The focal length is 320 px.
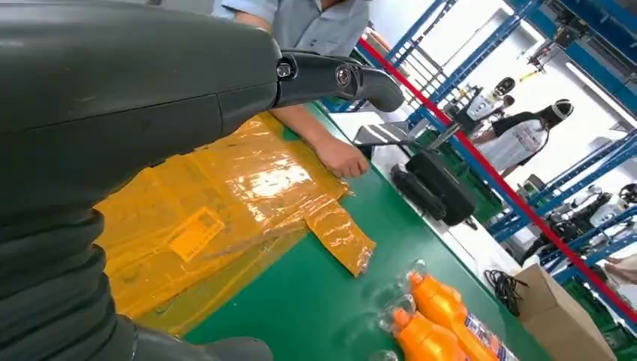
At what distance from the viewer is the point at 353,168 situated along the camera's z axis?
2.272 feet

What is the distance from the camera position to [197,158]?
45.9cm

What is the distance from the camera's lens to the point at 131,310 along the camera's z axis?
27.1 centimetres

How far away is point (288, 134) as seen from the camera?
2.342 feet

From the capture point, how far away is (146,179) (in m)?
0.377

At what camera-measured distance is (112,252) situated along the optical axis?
0.293m

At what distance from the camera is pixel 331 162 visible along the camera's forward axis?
67.8cm

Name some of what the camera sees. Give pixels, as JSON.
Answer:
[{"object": "yellow sheet", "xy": [226, 204]}]
